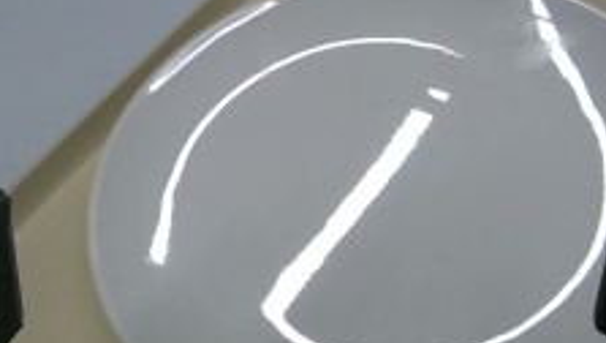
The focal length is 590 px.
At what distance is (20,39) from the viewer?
319 mm

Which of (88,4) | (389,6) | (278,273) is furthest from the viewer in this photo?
(88,4)

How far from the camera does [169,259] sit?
209 millimetres

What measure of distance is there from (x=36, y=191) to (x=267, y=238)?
0.102 m

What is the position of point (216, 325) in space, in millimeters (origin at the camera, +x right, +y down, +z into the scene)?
(-29, 51, 190)

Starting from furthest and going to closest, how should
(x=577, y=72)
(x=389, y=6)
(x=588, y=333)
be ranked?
(x=389, y=6) → (x=577, y=72) → (x=588, y=333)

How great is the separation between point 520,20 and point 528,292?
11.3 cm

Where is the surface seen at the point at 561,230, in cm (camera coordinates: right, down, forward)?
(8.1, 1.9, 19.2)

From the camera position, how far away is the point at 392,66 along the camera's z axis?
246 mm

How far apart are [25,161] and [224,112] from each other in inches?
3.77

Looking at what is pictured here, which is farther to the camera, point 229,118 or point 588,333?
point 229,118

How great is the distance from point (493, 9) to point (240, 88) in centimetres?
10.8

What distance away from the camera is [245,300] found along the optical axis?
0.194 metres

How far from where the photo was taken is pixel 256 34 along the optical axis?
26.4cm

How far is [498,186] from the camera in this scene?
20.6cm

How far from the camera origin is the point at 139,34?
0.302m

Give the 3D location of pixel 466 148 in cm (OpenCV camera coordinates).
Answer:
(5.8, -0.8, 21.8)

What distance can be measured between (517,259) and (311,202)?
71mm

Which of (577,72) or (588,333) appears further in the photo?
(577,72)

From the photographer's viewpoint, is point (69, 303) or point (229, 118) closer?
point (69, 303)

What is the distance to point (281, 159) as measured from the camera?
229mm

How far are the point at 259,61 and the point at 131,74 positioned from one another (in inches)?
2.27

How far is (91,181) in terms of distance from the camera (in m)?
0.239
